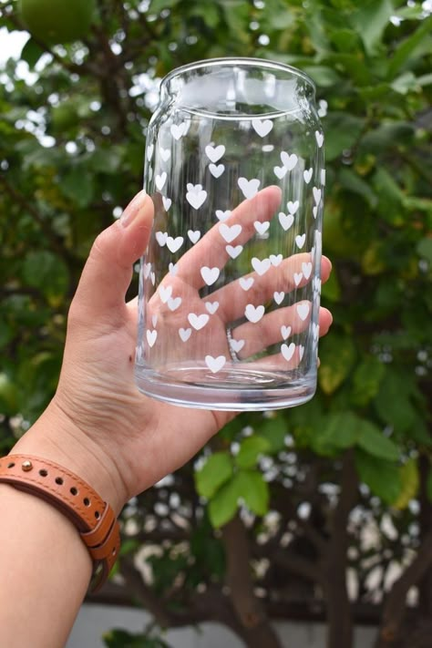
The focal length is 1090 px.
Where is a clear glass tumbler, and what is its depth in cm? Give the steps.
Position in the image: (231, 239)
Endpoints: (226, 408), (240, 58)
Size in the image = √((240 − 226)² + (408 − 58)²) = 350 px
Actual size ≈ 13.7 cm
Distance = focal length × actual size ÷ size in the image = 1090 × 13.7 ÷ 350 = 42.7 cm
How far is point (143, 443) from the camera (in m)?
0.48
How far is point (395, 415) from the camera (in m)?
0.58
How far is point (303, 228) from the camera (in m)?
0.44
